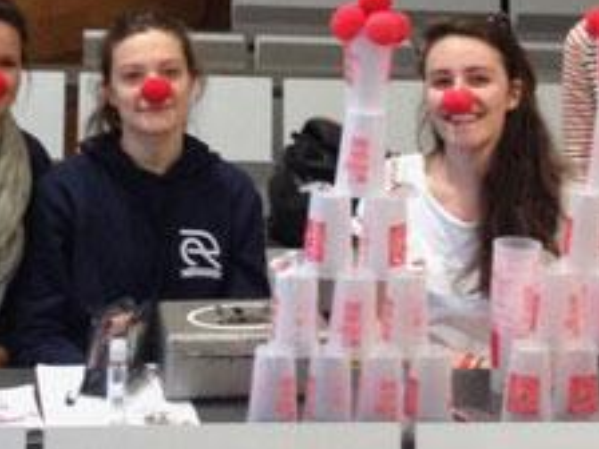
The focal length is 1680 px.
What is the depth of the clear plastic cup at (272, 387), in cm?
234.7
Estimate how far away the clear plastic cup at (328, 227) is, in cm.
235.5
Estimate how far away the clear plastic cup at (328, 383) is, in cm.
236.7
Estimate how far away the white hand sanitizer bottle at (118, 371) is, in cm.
244.7
